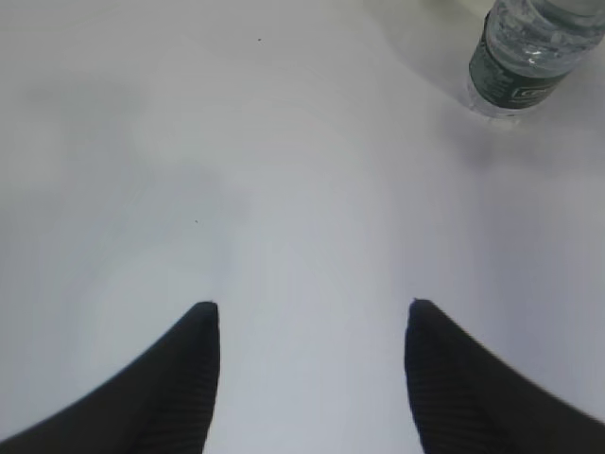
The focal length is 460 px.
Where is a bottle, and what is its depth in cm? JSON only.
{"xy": [534, 40], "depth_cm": 24.9}
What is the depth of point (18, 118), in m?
0.43
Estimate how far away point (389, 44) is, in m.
0.38
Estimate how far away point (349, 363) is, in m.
0.35
